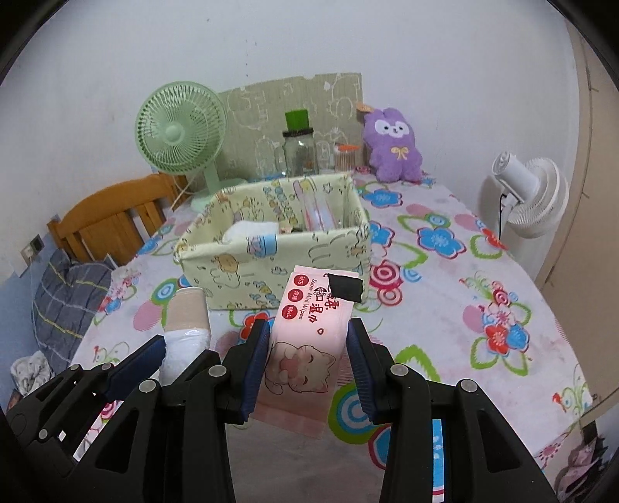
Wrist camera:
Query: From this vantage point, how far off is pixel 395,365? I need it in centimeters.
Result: About 7.8 cm.
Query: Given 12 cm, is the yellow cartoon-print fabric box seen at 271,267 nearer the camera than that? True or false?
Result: False.
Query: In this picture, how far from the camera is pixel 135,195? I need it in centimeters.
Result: About 63.6 cm.
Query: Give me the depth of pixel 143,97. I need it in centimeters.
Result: About 45.8 cm.
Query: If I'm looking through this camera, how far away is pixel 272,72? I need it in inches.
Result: About 18.6 in.
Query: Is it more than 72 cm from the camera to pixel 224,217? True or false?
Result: False.
